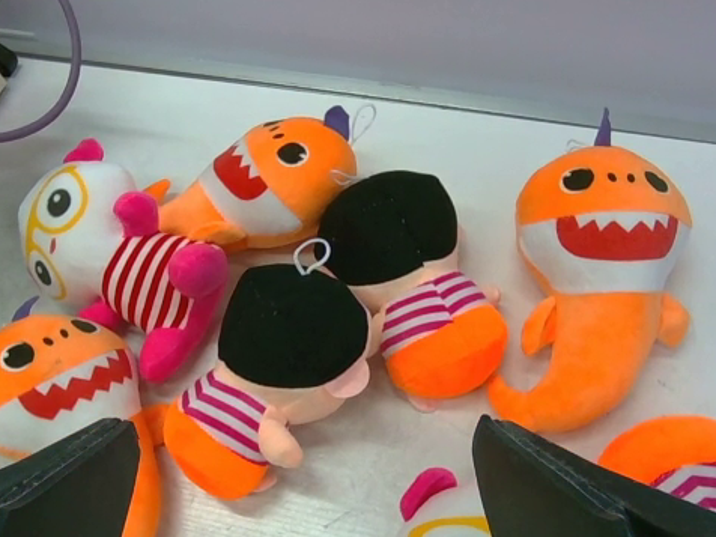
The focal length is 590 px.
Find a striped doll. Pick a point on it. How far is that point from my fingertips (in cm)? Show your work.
Where the fingertips would meet: at (293, 423), depth: about 14.9 cm
Striped doll: at (390, 226), depth: about 41.5 cm
Ahead = object depth - fingertip depth = 41.5 - 14.9 = 26.6 cm
Right of the fingertips: about 6.2 cm
Down from the fingertips: about -10.4 cm
Total distance = sqrt(ahead^2 + right^2 + down^2) = sqrt(26.6^2 + 6.2^2 + (-10.4)^2) = 29.2 cm
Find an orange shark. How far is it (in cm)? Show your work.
Pixel: (603, 223)
Edge pixels: (578, 427), (620, 147)
Span in the image = sqrt((620 - 578)^2 + (427 - 147)^2) = 283 px
Real span: about 19.8 cm
Depth = focal length * real span / span in the image = 590 * 19.8 / 283 = 41.3 cm
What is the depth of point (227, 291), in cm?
51.0
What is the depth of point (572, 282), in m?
0.406
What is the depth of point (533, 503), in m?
0.112
